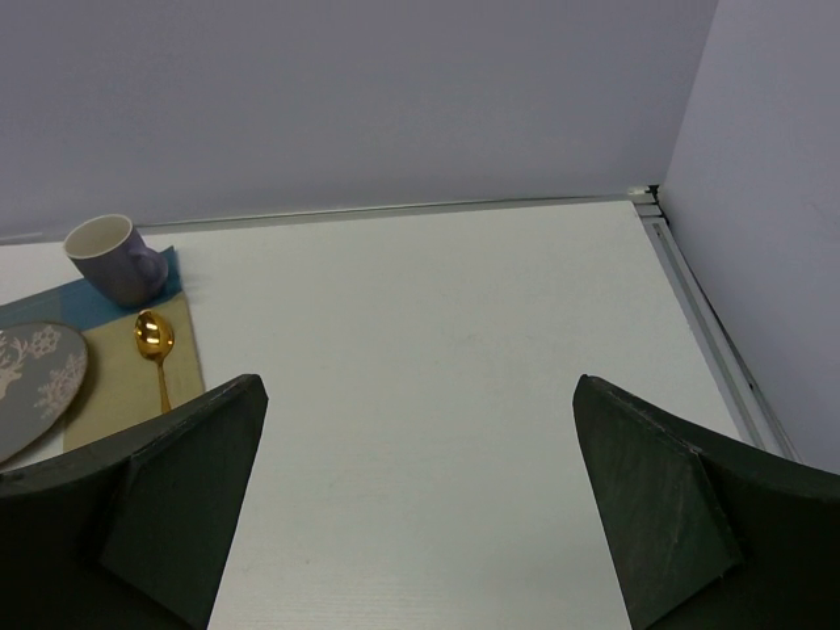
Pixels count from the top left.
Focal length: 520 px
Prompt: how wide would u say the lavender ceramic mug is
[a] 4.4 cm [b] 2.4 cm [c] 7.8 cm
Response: [c]

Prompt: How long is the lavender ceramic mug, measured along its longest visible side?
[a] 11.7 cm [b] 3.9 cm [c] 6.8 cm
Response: [a]

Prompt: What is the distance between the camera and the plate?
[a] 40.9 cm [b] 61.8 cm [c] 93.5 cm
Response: [b]

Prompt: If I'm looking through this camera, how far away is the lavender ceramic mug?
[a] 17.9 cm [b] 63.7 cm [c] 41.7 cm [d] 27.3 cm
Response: [b]

